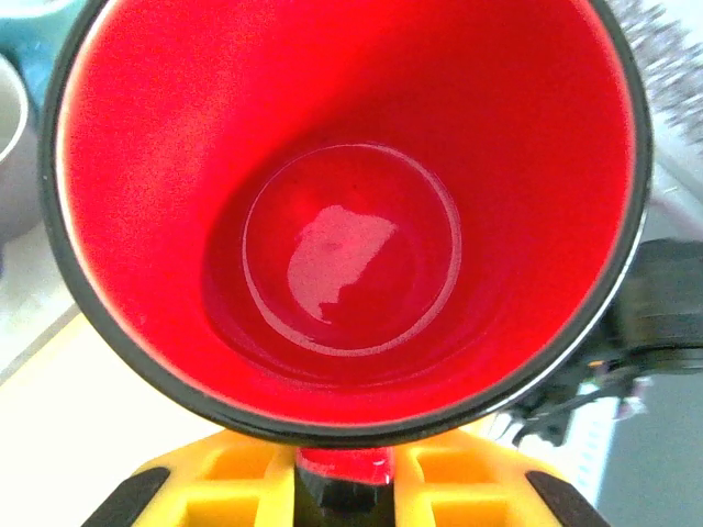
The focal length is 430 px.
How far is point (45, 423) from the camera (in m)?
0.239
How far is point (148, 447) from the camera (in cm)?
25.5
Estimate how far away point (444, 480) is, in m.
0.072
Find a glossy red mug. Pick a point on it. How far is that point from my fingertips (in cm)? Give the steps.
Where the fingertips would meet: at (347, 424), depth ≈ 9.4 cm
Glossy red mug: at (343, 220), depth ≈ 13.3 cm
Forward = object depth - fingertip depth = 13.3 - 9.4 = 3.9 cm
Right of the fingertips ≈ -0.1 cm
Down from the fingertips ≈ -4.9 cm
Distance = √(forward² + right² + down²) = √(3.9² + (-0.1)² + (-4.9)²) = 6.3 cm
